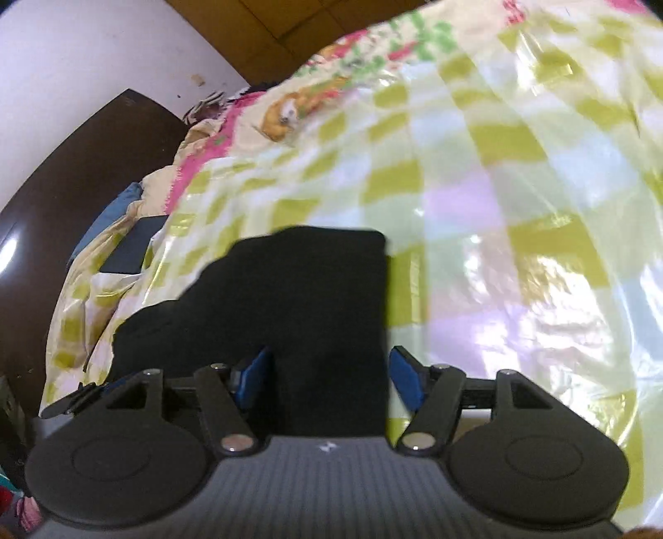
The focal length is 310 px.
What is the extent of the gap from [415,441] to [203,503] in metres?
0.043

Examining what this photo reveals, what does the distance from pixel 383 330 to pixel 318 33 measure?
86.91 inches

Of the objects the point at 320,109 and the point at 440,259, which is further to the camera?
the point at 320,109

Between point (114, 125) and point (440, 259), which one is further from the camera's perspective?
point (114, 125)

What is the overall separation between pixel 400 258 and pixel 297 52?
2.207 meters

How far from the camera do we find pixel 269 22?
1.539 meters

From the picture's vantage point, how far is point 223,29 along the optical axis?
159.0 cm

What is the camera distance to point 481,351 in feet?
0.465

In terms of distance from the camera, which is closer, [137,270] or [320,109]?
[320,109]

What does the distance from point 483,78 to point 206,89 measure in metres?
1.951

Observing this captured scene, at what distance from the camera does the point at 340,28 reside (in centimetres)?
155.3

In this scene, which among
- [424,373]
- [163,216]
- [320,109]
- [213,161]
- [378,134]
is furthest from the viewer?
[163,216]

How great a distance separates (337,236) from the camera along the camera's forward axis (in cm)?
22.2

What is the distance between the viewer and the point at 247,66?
1.862 meters

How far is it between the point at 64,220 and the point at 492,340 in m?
1.230

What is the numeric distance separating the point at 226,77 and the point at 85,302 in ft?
6.434

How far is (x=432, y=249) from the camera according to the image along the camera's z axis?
7.79 inches

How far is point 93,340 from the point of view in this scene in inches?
23.45

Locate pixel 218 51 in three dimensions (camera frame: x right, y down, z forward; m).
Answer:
(-0.812, -1.705, 1.751)

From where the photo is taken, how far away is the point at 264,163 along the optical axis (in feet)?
1.764

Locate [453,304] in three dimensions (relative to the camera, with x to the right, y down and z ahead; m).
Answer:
(0.073, 0.015, 0.167)

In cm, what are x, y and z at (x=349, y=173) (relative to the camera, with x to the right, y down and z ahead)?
(2.5, -11.3, 31.9)

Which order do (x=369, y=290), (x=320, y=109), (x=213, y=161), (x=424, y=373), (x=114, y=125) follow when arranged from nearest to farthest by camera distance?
(x=424, y=373) → (x=369, y=290) → (x=320, y=109) → (x=213, y=161) → (x=114, y=125)
